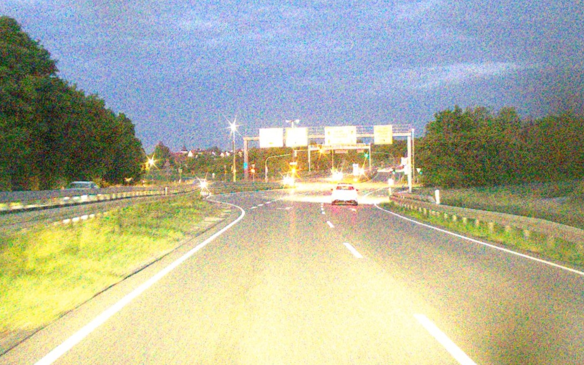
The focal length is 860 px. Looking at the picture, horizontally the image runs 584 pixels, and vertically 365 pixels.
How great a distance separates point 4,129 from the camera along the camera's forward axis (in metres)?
56.9

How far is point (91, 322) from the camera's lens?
30.5ft

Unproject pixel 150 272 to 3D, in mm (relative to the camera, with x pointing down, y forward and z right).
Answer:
(1429, 14310, -2348)

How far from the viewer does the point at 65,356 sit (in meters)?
7.51

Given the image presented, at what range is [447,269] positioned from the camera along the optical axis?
14.8 meters

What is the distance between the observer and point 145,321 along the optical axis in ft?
30.9

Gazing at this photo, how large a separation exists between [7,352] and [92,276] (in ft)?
17.6

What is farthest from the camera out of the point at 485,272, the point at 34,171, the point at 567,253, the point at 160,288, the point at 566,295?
the point at 34,171

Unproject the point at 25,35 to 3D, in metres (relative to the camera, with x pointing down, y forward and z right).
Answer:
(-9.65, 59.25, -18.29)

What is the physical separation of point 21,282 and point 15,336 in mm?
2847

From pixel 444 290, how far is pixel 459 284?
80 cm

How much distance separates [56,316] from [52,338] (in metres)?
1.26

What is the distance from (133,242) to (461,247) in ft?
24.1

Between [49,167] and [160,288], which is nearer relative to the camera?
[160,288]

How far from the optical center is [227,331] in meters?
8.70

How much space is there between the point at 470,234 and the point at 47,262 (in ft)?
45.7

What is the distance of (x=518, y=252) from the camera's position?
18494mm

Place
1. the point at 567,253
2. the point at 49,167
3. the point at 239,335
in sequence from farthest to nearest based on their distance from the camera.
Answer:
the point at 49,167 → the point at 567,253 → the point at 239,335

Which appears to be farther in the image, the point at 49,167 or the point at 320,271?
the point at 49,167

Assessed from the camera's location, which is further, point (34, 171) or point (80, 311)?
point (34, 171)

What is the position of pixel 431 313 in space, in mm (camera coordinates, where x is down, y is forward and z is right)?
(1437, 9938, 1609)

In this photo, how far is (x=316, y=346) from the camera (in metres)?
7.97

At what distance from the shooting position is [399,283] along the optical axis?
41.9 feet
